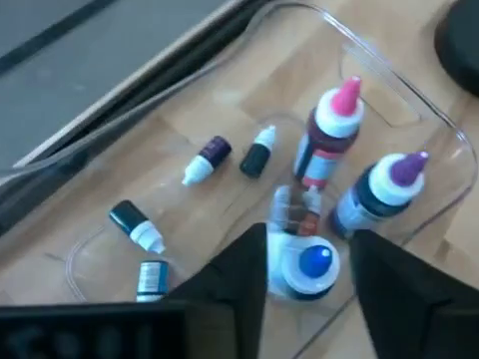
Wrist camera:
If the camera pans left, does the small bottle located at <336, 115> leave the frame earlier or later than whatever is at the centre right now? earlier
A mislabeled point sits on the white cap located at <199, 169> although it was supposed to mark the small bottle located at <336, 115>. Is the mistake an offset to the left or right? left
